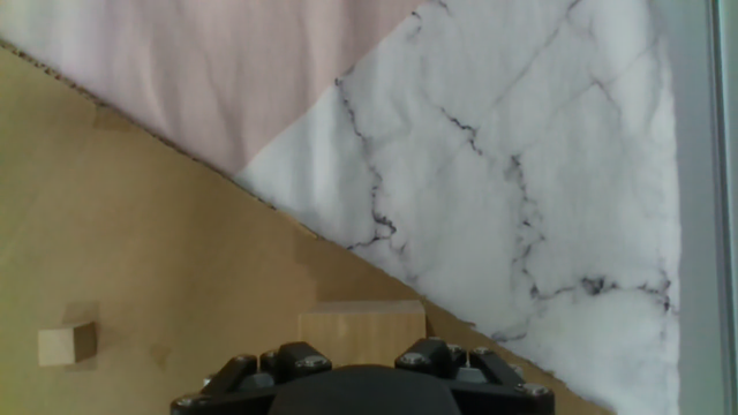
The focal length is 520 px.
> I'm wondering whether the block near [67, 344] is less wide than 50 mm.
Yes.
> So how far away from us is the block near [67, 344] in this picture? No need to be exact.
0.28 m.
